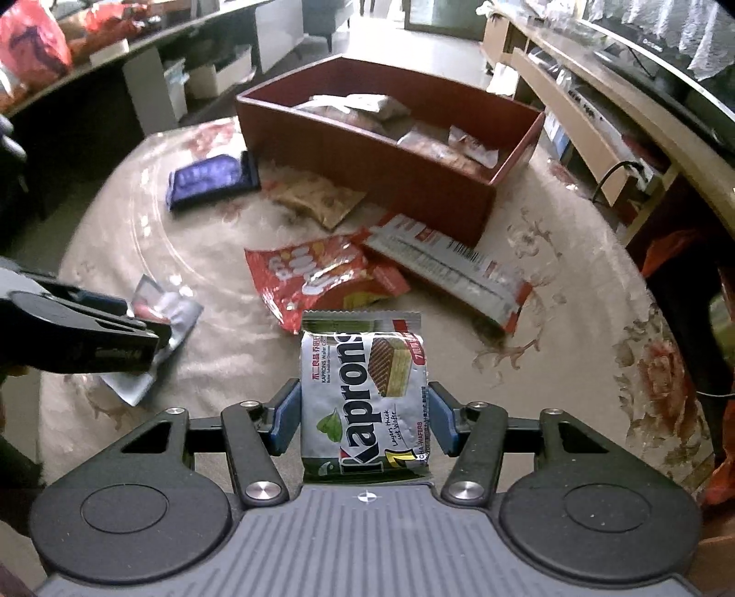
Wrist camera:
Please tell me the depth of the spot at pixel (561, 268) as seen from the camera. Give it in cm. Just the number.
25.9
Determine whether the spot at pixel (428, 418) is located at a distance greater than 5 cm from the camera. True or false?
True.
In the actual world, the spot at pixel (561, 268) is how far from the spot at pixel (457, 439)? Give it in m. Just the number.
0.231
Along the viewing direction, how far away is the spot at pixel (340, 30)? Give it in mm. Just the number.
1782
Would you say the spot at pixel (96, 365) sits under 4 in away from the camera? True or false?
False.
